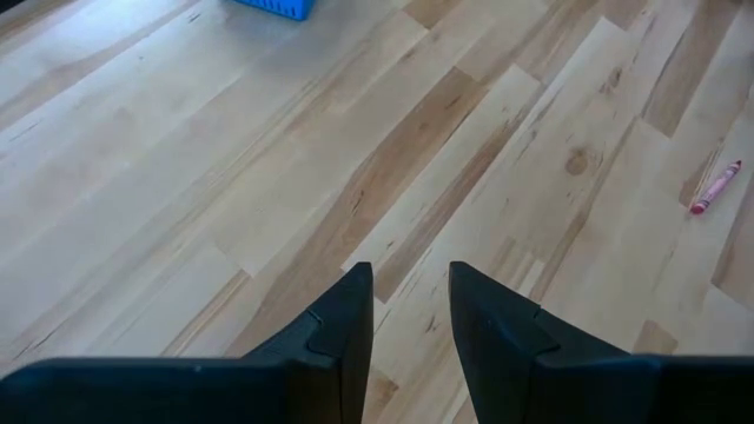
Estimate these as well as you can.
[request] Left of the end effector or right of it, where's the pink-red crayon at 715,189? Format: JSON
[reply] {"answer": "right"}
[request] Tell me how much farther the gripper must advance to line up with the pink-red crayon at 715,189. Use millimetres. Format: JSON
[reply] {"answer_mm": 269}
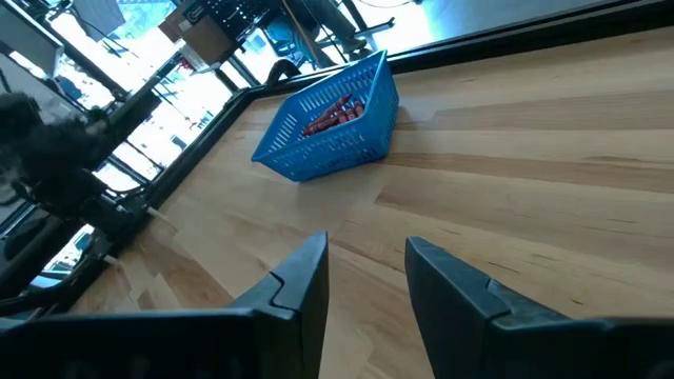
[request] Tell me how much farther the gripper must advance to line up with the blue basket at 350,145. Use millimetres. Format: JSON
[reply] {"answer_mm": 219}
